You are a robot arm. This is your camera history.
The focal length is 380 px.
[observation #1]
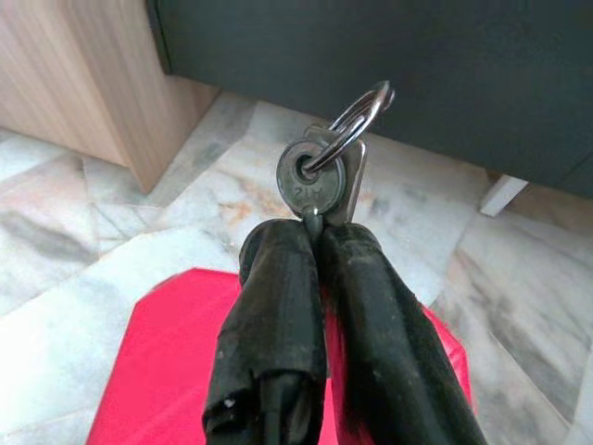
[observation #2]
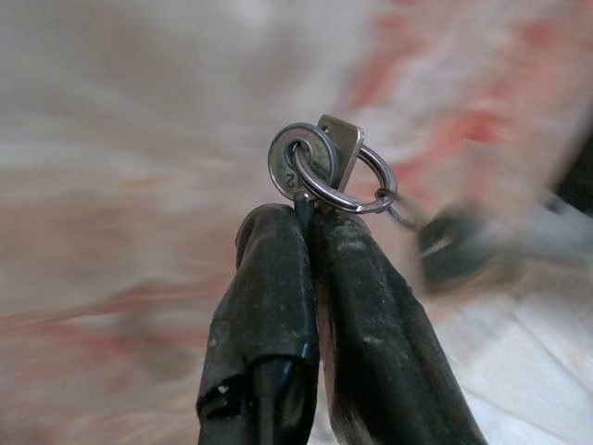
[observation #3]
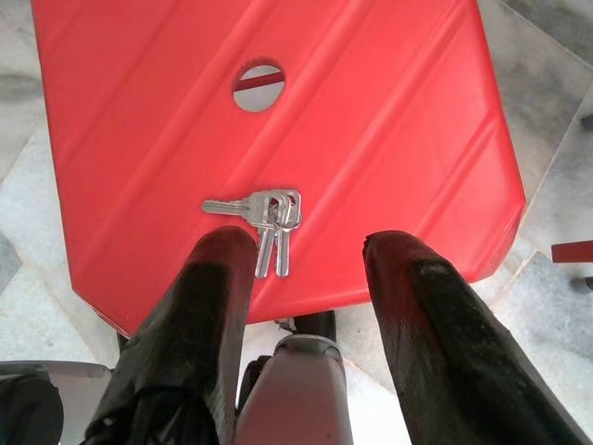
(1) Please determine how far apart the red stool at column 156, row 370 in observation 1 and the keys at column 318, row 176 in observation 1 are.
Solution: 23.6cm
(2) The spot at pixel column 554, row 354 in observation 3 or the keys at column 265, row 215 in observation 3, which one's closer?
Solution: the keys at column 265, row 215 in observation 3
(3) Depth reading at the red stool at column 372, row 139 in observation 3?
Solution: 20.7cm
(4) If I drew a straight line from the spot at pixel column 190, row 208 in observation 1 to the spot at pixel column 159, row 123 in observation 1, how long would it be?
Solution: 19.9cm
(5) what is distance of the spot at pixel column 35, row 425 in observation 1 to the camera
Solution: 62.5cm
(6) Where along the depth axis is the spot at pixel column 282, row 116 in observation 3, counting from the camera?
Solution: 21.3cm
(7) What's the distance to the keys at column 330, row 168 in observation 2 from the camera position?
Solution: 9.2cm
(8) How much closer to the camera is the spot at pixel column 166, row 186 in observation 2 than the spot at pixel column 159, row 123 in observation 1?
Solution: 64.2cm
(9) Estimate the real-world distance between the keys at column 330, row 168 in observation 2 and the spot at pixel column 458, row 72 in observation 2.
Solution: 17.9cm
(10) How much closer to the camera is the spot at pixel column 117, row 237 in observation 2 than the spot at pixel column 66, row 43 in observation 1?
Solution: 36.7cm
